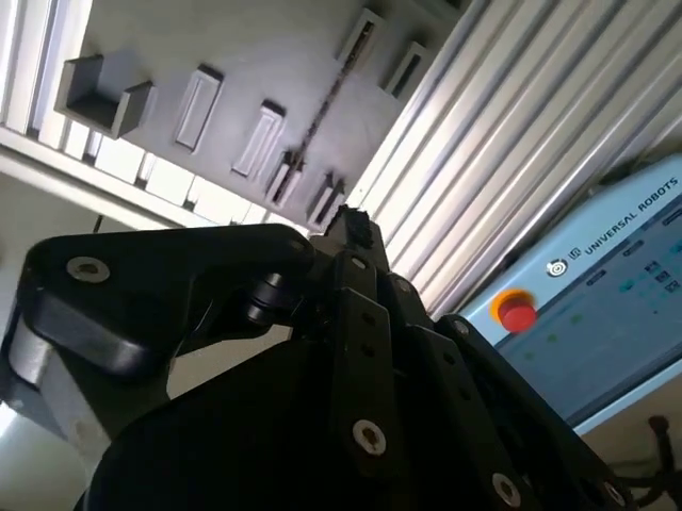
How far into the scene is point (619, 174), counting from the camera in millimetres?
Approximately 339 millimeters.

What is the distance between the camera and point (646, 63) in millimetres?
Approximately 299 millimeters.

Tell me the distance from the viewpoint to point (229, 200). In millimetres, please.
Approximately 338 millimeters.

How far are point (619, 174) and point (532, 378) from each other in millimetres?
Approximately 206 millimeters.

